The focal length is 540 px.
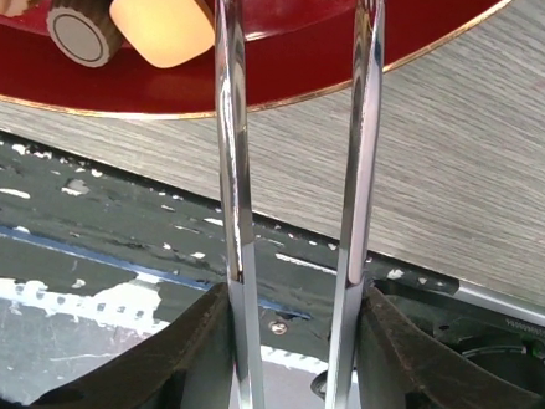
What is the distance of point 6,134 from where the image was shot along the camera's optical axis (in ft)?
0.744

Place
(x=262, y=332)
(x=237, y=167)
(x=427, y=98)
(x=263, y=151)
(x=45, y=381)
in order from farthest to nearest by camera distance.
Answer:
1. (x=45, y=381)
2. (x=262, y=332)
3. (x=263, y=151)
4. (x=427, y=98)
5. (x=237, y=167)

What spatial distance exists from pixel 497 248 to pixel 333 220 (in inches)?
3.30

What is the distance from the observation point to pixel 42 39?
183 millimetres

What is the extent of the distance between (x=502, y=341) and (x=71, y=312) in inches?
9.94

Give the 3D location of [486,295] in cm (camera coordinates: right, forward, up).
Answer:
(11.9, 29.0, -5.0)

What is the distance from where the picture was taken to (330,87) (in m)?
0.163

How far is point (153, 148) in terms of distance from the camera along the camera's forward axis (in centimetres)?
22.5

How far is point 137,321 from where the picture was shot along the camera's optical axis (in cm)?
32.4

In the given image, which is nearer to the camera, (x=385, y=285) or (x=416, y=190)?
(x=416, y=190)

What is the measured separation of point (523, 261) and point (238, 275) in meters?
0.195

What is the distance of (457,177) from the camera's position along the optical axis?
22.4cm

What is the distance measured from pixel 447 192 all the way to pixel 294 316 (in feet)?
0.396

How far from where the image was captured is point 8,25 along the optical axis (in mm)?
182

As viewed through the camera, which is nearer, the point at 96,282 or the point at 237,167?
the point at 237,167

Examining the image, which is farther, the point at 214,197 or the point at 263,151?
the point at 214,197

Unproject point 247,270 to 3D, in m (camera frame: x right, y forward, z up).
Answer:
(-0.006, 0.125, -0.015)

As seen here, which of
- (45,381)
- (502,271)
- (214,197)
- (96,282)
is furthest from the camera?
(45,381)

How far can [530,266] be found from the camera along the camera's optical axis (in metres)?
0.268

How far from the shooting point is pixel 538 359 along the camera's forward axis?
0.986ft

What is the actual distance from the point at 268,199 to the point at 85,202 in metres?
0.085

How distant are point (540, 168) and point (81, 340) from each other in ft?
0.933

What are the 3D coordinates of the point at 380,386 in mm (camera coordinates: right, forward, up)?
(19, 91, -31)
